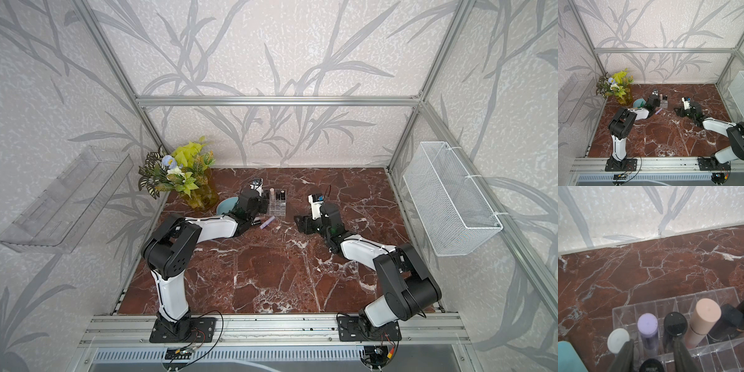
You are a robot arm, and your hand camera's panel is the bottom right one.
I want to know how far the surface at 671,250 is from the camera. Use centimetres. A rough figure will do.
That's 30 cm.
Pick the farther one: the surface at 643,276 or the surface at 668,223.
The surface at 668,223 sits farther back.
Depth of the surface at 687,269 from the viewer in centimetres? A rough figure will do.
Around 27 cm.
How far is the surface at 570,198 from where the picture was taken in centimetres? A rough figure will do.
Estimated at 27 cm.
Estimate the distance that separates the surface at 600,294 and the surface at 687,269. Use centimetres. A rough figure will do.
18 cm or so.
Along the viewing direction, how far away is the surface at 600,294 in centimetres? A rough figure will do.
Roughly 24 cm from the viewpoint.
